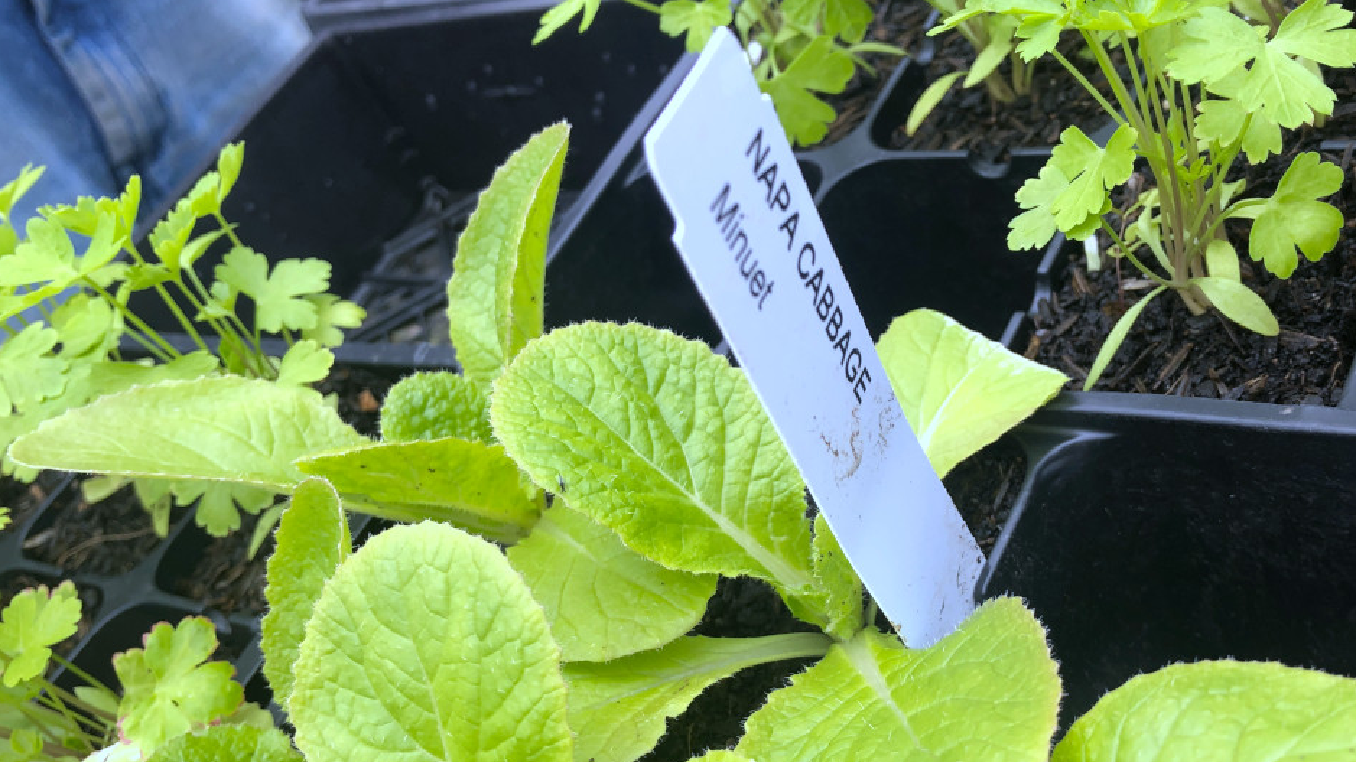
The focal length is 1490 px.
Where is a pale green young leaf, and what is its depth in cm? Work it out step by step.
Location: (195, 432)
Edge pixels: (12, 446), (351, 429)
Apparent size = sqrt((351 - 12)**2 + (446 - 429)**2) = 339 px
Real size ~ 5.3 cm
Depth = focal length * real size / apparent size = 1490 * 5.3 / 339 = 23.3 cm
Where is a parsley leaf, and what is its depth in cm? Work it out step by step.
Location: (174, 683)
Edge pixels: (127, 739), (215, 628)
Apparent size = sqrt((215 - 127)**2 + (739 - 628)**2) = 142 px
Real size ~ 2.3 cm
Depth = focal length * real size / apparent size = 1490 * 2.3 / 142 = 24.1 cm
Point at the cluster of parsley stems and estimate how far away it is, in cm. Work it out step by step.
Location: (1167, 176)
Edge pixels: (1118, 38), (1205, 308)
Apparent size = sqrt((1205 - 1118)**2 + (308 - 38)**2) = 284 px
Real size ~ 4.4 cm
Depth = focal length * real size / apparent size = 1490 * 4.4 / 284 = 23.1 cm
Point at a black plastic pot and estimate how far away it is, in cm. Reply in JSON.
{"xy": [1239, 539], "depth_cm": 22.3}
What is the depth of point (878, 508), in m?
0.192
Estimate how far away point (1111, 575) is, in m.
0.235
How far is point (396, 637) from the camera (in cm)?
18.5
